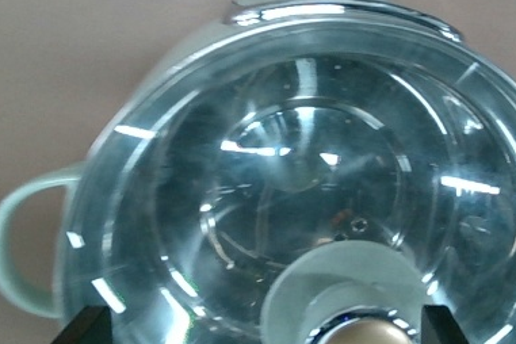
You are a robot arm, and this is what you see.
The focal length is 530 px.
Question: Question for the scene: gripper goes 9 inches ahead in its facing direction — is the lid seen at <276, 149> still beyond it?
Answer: no

